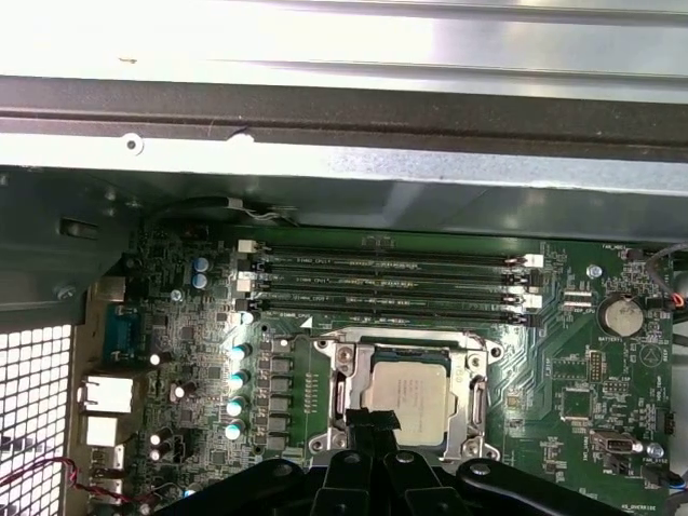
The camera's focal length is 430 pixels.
What distance is pixel [84, 238] from the camera at, in inches? Return JSON.
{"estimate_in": 6.4}

the depth at pixel [643, 248], in inches? Return JSON.
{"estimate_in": 9.1}

If I'm looking through this camera, how far away is pixel [543, 209], in inches? Return JSON.
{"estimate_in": 6.4}

Estimate the camera's range to the cpu cover near [347, 391]. Answer in inches. Return JSON.
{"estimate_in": 8.8}

Is the camera more than 5.4 inches away from pixel [125, 64]? Return JSON.
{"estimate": true}

What distance separates pixel [391, 277] from the camera, in inches? Return JSON.
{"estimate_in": 9.2}

Tell me how far it is between the cpu cover near [347, 391] and pixel [543, 209]. Answer in inches. Return JSON.
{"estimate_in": 5.2}

What's the straight distance from pixel [84, 238] over to pixel [391, 277], in inches? Return JSON.
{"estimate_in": 5.7}

